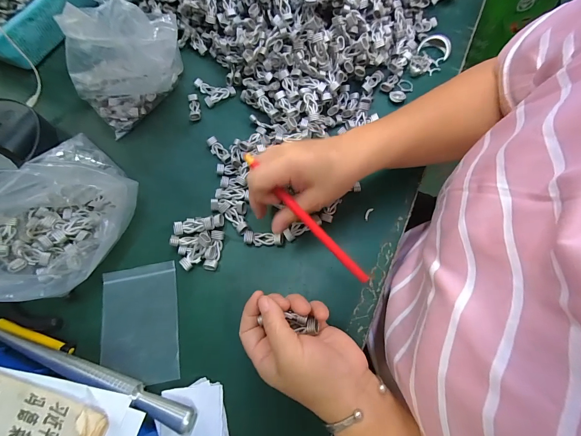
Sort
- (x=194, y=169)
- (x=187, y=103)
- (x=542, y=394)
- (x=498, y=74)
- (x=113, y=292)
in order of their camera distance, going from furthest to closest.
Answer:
(x=187, y=103) → (x=194, y=169) → (x=113, y=292) → (x=498, y=74) → (x=542, y=394)

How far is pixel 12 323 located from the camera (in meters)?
0.30

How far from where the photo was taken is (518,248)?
0.18 meters

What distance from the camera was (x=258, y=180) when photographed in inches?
10.23

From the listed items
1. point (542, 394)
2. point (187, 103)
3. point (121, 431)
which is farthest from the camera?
point (187, 103)

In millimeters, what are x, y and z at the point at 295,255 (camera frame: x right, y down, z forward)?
(5, 43, 332)

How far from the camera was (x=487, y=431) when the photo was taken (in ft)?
0.46

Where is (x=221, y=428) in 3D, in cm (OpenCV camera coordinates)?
(-6.4, 19.4, 26.3)

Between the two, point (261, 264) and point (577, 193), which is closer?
point (577, 193)

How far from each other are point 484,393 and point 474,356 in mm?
21

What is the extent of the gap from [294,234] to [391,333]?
141 millimetres

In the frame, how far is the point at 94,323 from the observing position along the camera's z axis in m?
0.31

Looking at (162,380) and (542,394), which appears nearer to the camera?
(542,394)

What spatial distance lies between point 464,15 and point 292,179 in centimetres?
44.9

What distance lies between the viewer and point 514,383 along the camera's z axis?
143 mm

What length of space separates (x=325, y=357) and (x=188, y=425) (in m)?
0.14

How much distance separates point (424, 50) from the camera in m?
0.43

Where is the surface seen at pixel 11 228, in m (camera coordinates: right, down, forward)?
(-0.304, 0.011, 0.311)

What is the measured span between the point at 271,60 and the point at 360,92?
0.440ft

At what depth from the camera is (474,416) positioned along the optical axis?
150 millimetres

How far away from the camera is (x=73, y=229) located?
30.0 cm

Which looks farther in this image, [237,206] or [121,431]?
[237,206]

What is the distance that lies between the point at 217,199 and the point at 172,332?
0.16 metres
